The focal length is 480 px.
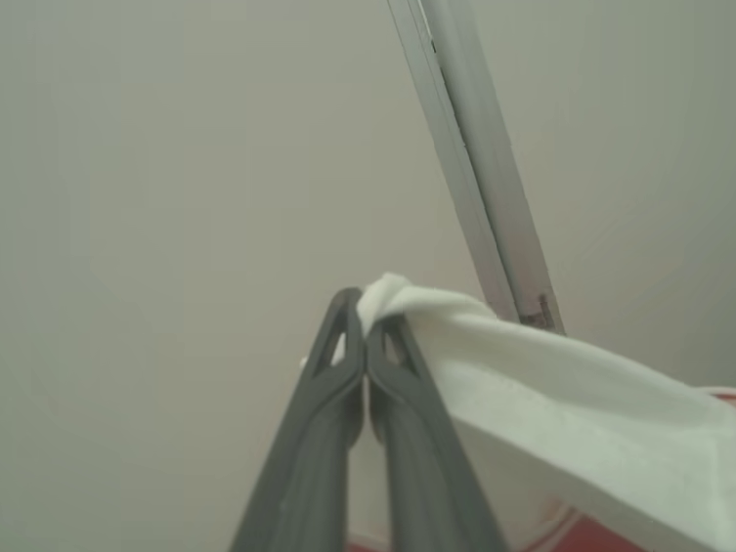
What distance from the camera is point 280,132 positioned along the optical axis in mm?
371

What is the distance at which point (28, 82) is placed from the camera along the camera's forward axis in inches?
12.48

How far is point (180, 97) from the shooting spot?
34.7 cm

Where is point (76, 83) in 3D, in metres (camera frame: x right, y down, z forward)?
(-0.203, -0.134, 0.326)

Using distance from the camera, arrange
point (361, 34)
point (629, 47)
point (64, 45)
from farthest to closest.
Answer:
point (629, 47), point (361, 34), point (64, 45)

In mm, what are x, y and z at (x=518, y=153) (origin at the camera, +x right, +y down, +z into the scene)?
(139, -113, 435)

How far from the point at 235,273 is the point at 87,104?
156 millimetres

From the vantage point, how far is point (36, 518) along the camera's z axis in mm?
326

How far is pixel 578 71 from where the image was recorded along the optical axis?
44.8cm

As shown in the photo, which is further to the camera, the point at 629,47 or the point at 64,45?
the point at 629,47

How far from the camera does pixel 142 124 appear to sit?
0.340 m

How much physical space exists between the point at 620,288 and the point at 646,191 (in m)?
0.104

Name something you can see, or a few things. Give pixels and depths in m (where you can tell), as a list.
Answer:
- garment (605, 423)
- metal post (463, 140): 0.424 m

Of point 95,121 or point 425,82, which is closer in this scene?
point 95,121

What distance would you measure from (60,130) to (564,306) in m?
0.442

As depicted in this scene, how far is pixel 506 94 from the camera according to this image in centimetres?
42.9

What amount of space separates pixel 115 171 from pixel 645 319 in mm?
501

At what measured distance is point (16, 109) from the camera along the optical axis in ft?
1.035
